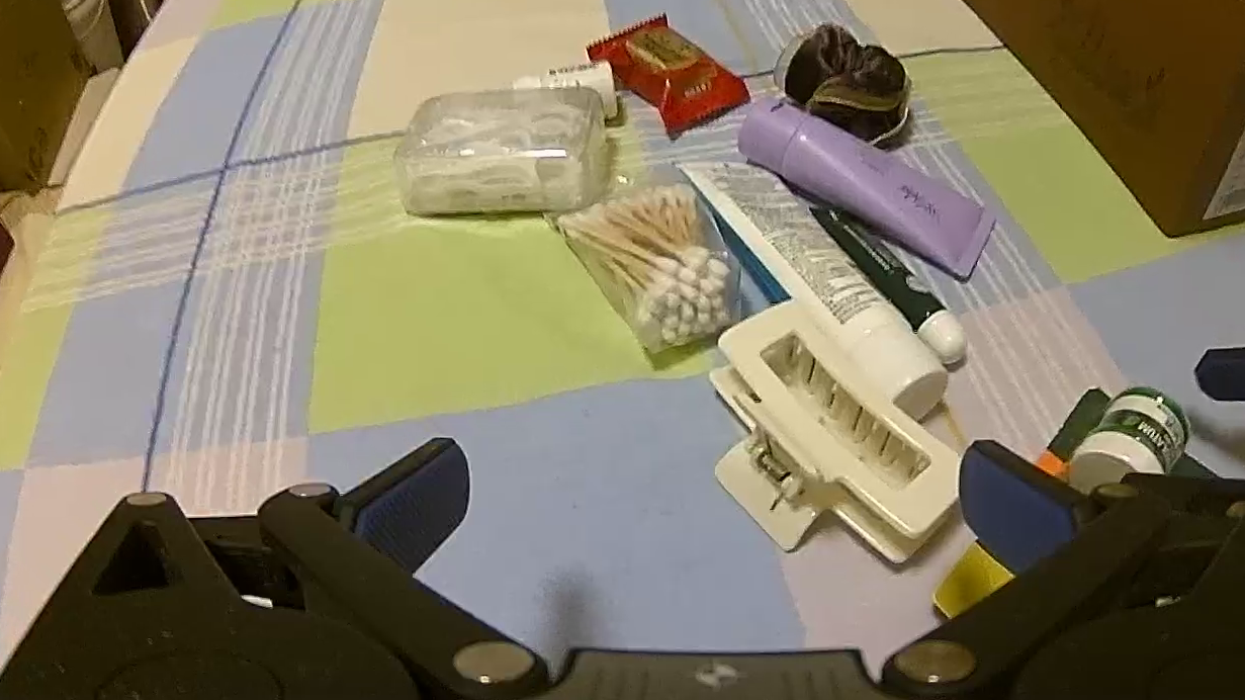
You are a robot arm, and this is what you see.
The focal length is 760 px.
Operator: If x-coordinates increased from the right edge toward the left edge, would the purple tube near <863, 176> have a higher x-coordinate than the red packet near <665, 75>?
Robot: no
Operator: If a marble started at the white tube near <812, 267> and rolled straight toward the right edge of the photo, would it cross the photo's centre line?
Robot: no
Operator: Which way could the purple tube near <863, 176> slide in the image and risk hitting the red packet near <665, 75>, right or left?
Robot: left
